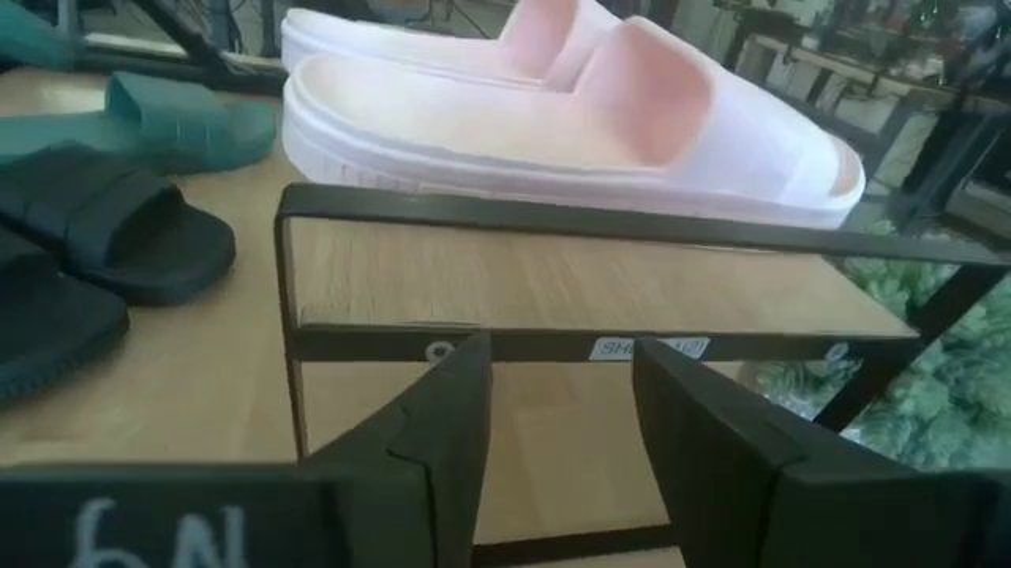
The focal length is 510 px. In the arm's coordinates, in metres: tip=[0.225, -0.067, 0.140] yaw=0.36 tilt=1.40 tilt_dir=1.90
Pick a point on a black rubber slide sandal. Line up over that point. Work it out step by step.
Black rubber slide sandal: at (100, 212)
Spot straight below the gripper: below the image
Gap right in the image ≈ -0.238 m
Gap up in the image ≈ 0.196 m
Image right, in the arm's axes = (cos(yaw), sin(yaw)) = (cos(0.36), sin(0.36)) = (0.936, 0.352)
Image up, in the arm's axes = (-sin(yaw), cos(yaw)) = (-0.352, 0.936)
Move = gap right * image right + gap up * image up = -0.238 * (0.936, 0.352) + 0.196 * (-0.352, 0.936) = (-0.292, 0.100) m
New position = tip + move = (0.225, -0.067) + (-0.292, 0.100) = (-0.067, 0.033) m
Length of the move = sqrt((-0.292)^2 + 0.100^2) = 0.309 m
Lined up before moving (within 0.02 m)? 0.309 >= 0.02, so no
